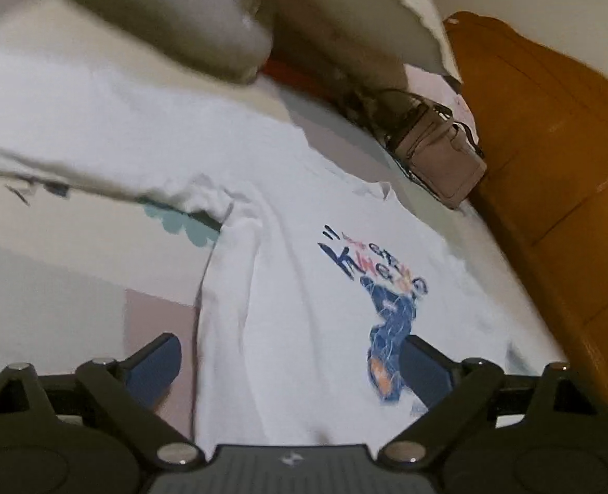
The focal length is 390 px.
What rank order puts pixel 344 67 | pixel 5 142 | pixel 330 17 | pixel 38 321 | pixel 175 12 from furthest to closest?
pixel 344 67
pixel 330 17
pixel 175 12
pixel 5 142
pixel 38 321

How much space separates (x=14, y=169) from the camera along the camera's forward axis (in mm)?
154

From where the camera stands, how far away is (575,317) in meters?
0.731

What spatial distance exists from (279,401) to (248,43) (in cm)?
39.9

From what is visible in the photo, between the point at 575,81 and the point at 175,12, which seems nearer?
the point at 175,12

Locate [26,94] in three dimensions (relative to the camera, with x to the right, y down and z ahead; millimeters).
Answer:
(-173, -96, 184)

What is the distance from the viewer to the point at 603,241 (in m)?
0.743

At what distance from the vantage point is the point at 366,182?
499mm

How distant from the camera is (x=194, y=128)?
0.297 metres

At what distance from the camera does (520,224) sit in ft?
3.029

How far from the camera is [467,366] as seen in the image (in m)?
0.098

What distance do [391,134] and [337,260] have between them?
523mm

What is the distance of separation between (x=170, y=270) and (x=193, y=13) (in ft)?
1.018

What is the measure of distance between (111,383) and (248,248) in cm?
16.7

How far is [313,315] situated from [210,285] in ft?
0.239

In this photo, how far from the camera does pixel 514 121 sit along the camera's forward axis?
3.422ft

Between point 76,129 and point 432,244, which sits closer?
point 76,129

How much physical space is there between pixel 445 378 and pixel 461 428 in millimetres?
39

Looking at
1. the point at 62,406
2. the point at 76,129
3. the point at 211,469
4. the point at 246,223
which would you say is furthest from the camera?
the point at 246,223

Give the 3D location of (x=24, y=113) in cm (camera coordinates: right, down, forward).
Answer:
(-16.3, -7.9, 17.4)

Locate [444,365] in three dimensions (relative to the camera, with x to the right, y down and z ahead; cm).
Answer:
(4.2, 3.5, 10.6)

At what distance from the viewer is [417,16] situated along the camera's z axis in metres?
0.516

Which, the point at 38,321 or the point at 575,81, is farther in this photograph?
the point at 575,81
